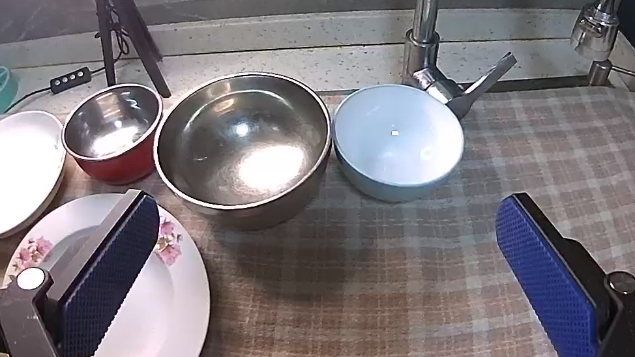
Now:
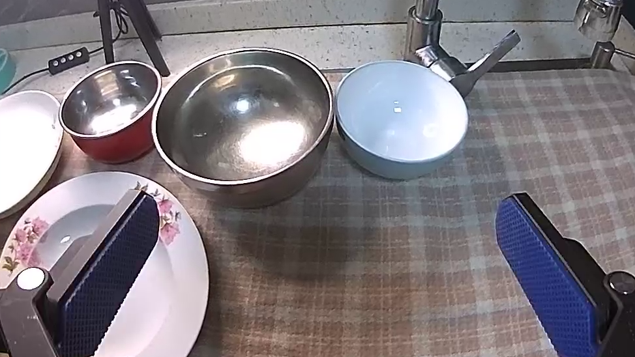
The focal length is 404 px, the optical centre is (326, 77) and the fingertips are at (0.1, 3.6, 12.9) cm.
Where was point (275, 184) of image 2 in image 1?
[274, 208]
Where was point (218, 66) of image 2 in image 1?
[217, 91]
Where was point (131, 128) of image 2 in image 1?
[133, 151]
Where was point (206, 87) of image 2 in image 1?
[206, 112]
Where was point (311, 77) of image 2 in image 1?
[310, 101]
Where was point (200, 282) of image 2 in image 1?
[201, 302]
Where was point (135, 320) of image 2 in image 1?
[138, 337]
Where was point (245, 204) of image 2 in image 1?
[244, 226]
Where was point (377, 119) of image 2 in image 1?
[375, 143]
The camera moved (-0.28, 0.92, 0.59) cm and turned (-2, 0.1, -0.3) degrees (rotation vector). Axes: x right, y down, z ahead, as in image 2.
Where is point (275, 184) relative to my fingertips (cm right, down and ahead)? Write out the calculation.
Same point in image 1: (274, 208)
Lens distortion: small
Without the rotation = (274, 208) rotated by (2, -0.1, 0.3) degrees = (273, 192)
Disparity in y = 192 − 184 = 8 px, too small to triangulate
Depth ≈ 27.2 cm
Right of the camera ≈ -3.6 cm
Down from the camera ≈ 7.5 cm
From the fingertips = (right, down, depth) − fingertips = (-3.6, 7.5, 27.2) − (0.1, 3.6, 12.9) = (-3.7, 3.9, 14.3) cm
Would closing now pinch that exact spot? no
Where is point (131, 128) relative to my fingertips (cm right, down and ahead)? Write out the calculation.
Same point in image 1: (133, 151)
Lens distortion: too large to triangulate
Depth ≈ 31.8 cm
Right of the camera ≈ -16.9 cm
Down from the camera ≈ 4.4 cm
From the fingertips = (right, down, depth) − fingertips = (-16.9, 4.4, 31.8) − (0.1, 3.6, 12.9) = (-17.0, 0.8, 18.9) cm
Would closing now pinch that exact spot? no
